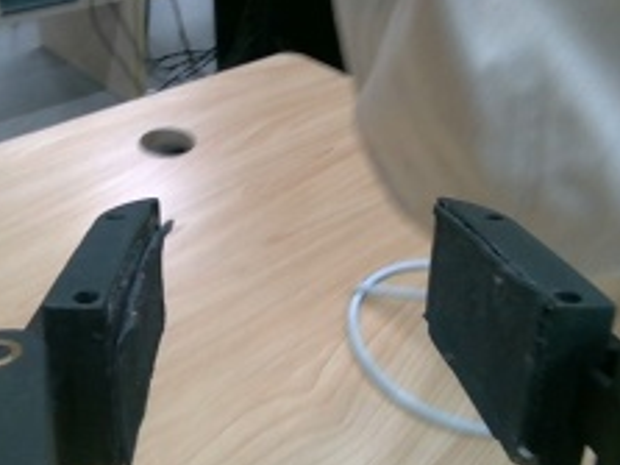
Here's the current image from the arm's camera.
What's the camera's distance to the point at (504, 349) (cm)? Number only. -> 8.5
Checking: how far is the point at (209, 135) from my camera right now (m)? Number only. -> 0.548
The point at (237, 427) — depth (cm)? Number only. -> 32.1
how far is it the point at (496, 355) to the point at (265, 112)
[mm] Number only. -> 530
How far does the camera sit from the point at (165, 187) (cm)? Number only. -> 47.4
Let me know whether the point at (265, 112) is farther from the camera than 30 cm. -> Yes.
